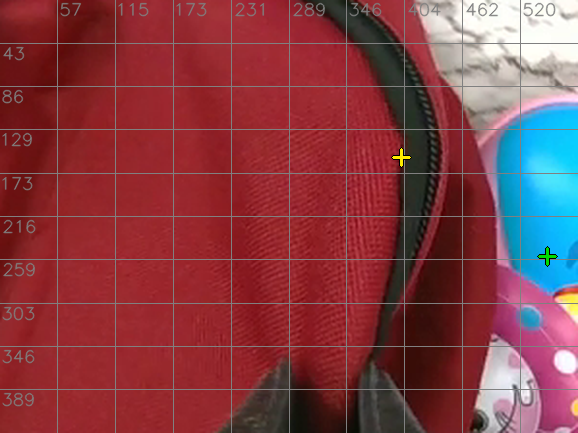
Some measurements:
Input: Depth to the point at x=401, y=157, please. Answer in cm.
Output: 15.5 centimetres
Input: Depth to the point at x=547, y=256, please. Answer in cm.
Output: 20.5 centimetres
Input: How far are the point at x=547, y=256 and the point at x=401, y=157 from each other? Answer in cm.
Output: 7.3 centimetres
